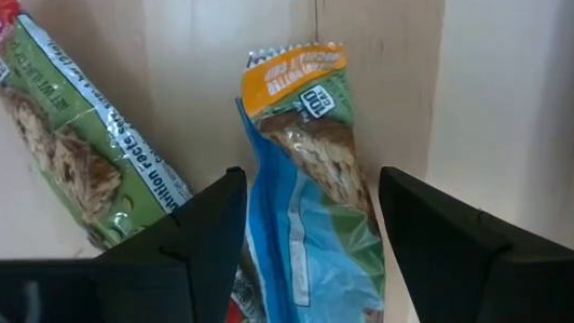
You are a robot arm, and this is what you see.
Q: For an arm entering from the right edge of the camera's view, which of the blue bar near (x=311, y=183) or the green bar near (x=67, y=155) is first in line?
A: the blue bar
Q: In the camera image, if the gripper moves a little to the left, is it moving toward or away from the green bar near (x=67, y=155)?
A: toward
